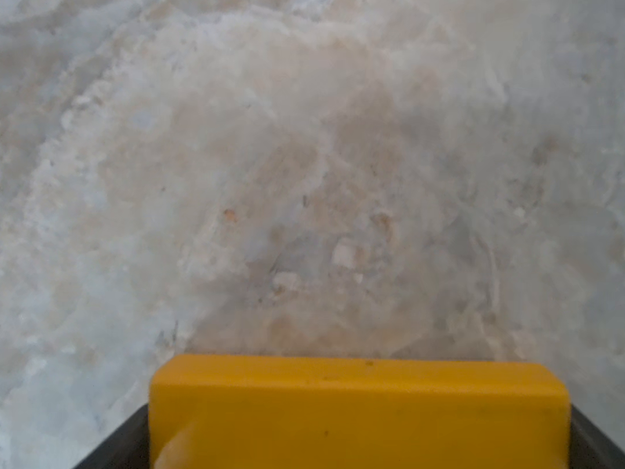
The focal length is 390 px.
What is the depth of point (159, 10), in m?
0.105
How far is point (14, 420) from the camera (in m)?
0.107
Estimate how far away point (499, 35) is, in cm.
10.2
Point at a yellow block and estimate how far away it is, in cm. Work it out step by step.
Pixel: (335, 440)
Opposite edges: (150, 434), (568, 445)
Size in pixels = sqrt((568 - 150)^2 + (445 - 434)^2) = 418 px
Actual size ≈ 8.6 cm
Distance from the camera = focal length * actual size / size in pixels = 390 * 8.6 / 418 = 8.0 cm
